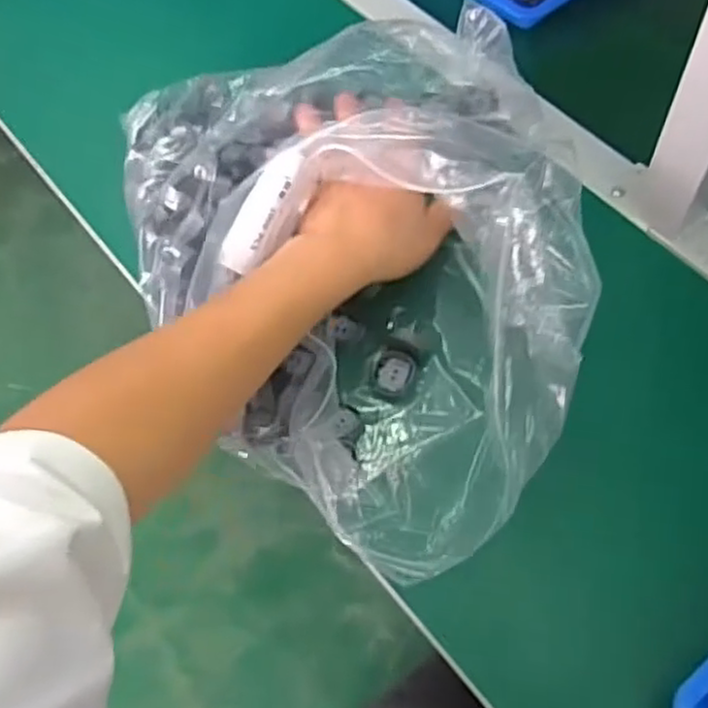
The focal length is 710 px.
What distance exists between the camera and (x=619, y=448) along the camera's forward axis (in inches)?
20.28

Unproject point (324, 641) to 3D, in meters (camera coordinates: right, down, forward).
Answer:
(-0.038, 0.415, 0.985)

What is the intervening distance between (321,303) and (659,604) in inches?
12.68

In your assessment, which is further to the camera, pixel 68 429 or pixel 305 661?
pixel 305 661

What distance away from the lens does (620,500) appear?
51.0 cm

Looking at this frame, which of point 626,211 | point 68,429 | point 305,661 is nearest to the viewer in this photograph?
point 68,429

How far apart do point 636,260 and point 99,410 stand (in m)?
0.372

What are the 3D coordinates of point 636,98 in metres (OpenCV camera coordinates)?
(0.221, -0.194, 0.549)

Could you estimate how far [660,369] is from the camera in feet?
1.626

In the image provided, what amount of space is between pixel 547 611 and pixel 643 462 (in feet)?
0.457

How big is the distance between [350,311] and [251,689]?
2.428 feet

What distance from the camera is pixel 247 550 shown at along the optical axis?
109.7 centimetres

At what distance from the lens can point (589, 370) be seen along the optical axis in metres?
0.531

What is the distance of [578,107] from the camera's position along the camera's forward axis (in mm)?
579

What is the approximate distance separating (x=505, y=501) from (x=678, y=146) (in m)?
0.243

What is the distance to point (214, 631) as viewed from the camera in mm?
1070

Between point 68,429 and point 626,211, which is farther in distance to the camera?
point 626,211

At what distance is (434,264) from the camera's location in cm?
49.4

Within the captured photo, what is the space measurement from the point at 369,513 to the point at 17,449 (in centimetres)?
19.0

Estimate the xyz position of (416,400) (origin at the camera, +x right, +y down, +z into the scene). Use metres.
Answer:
(0.042, 0.032, 0.450)

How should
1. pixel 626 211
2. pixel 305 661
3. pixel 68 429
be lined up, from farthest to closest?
pixel 305 661 → pixel 626 211 → pixel 68 429

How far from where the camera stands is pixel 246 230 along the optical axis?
0.435 m
